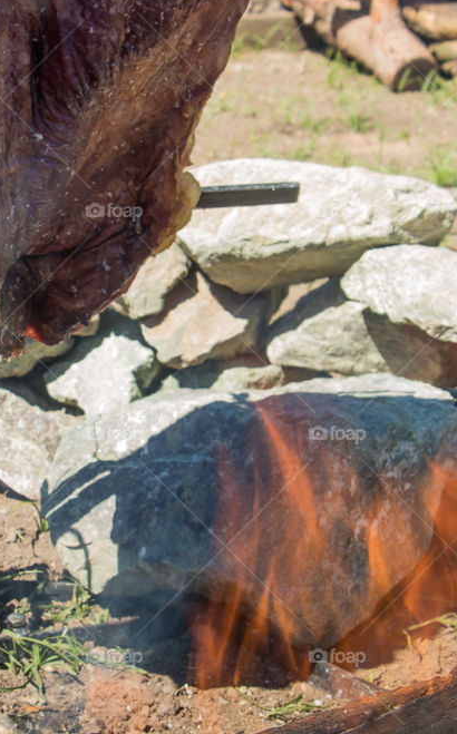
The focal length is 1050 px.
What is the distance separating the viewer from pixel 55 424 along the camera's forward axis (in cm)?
432

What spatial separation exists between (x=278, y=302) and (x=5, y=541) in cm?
158

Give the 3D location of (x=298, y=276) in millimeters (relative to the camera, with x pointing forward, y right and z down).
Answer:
(4541, 302, -392)

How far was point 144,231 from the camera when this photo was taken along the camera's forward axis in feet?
8.78

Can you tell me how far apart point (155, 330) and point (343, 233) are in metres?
0.91

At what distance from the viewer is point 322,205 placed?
4347mm

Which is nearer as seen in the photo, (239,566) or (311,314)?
(239,566)

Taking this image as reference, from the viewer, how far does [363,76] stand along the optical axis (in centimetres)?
701

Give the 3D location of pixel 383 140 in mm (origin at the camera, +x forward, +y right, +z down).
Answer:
(6072, 901, -1312)

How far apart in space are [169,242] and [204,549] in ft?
3.41

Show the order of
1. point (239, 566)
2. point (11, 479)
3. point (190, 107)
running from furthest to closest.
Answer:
1. point (11, 479)
2. point (239, 566)
3. point (190, 107)

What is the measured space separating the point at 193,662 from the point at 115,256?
1437 millimetres

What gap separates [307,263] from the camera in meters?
4.44

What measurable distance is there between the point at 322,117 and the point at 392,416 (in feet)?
10.8

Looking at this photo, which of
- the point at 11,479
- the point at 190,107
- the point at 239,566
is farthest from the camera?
the point at 11,479

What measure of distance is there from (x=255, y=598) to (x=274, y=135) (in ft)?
11.4

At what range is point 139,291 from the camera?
4483mm

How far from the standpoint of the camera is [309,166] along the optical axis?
450 centimetres

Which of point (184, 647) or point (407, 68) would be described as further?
point (407, 68)

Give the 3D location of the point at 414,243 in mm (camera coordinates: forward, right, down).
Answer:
(4414, 782, -521)

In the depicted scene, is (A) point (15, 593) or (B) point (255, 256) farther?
(B) point (255, 256)

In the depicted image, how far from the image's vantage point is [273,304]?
182 inches

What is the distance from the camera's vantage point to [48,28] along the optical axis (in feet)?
7.40
